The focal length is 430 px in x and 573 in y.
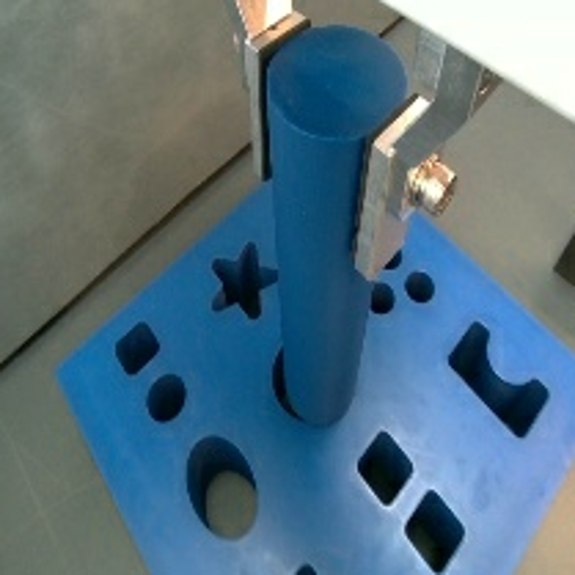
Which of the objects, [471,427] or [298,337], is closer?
[298,337]

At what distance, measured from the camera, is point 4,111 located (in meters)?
0.299

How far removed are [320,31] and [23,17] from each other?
10.47 inches

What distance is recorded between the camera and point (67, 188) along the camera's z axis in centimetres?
32.4

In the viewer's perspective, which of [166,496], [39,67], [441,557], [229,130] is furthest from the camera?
[229,130]

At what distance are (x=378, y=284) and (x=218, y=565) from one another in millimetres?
154

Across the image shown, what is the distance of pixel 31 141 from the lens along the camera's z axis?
1.014 feet

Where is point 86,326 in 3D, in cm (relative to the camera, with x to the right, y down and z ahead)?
(-15.2, 2.2, 32.9)

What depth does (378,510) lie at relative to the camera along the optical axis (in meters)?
0.213

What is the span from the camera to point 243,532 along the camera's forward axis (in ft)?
0.846

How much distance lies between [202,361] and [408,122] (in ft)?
0.577

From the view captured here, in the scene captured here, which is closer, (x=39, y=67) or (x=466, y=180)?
(x=39, y=67)

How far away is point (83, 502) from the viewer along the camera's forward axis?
0.892 feet

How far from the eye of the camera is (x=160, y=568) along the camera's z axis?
0.207 meters

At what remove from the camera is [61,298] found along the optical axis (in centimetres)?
32.9

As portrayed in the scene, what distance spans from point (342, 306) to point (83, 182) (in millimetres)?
252

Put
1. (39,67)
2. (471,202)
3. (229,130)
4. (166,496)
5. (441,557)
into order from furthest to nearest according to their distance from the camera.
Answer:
1. (229,130)
2. (471,202)
3. (39,67)
4. (441,557)
5. (166,496)

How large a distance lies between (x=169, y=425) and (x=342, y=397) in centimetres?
9.7

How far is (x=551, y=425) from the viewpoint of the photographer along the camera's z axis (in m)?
0.225

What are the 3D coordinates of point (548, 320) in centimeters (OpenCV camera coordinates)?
(19.1, 1.8, 30.9)

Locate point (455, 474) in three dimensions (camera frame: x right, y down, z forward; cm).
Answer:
(8.6, 7.2, 21.8)

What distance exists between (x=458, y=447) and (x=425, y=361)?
0.130 feet
